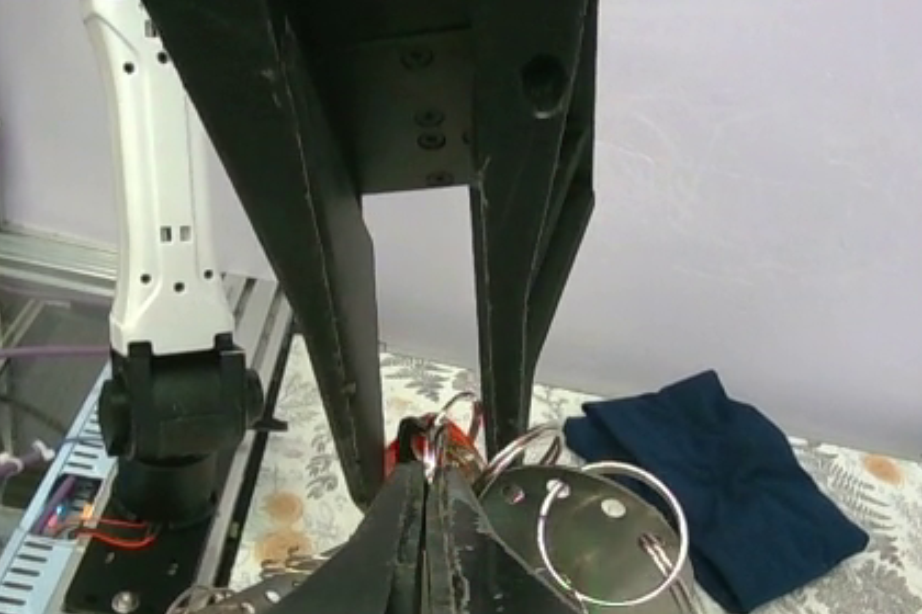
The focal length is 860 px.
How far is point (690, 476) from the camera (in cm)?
70.2
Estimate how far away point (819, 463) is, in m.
0.81
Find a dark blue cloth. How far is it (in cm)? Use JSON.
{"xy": [765, 531], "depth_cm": 66.9}
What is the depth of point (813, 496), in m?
0.71
